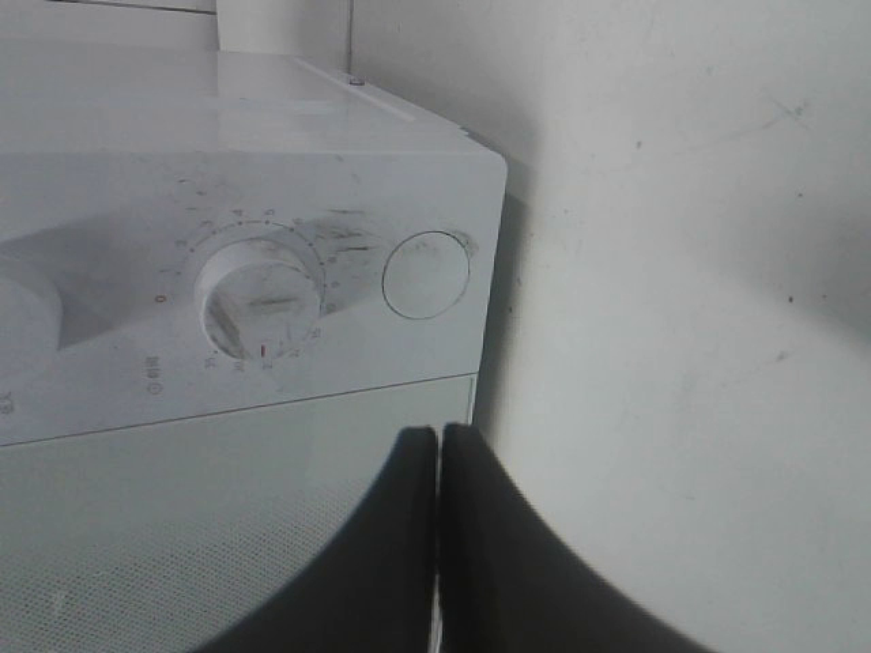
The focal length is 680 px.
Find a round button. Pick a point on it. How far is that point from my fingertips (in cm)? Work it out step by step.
Where the fingertips would meet: at (436, 476), depth: about 12.0 cm
Round button: at (425, 276), depth: about 25.4 cm
Forward = object depth - fingertip depth = 25.4 - 12.0 = 13.4 cm
Right of the fingertips: about -0.4 cm
Down from the fingertips: about -4.0 cm
Straight-line distance = sqrt(forward^2 + right^2 + down^2) = sqrt(13.4^2 + (-0.4)^2 + (-4.0)^2) = 14.0 cm
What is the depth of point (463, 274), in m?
0.260
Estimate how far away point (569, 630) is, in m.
0.062
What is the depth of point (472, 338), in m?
0.275
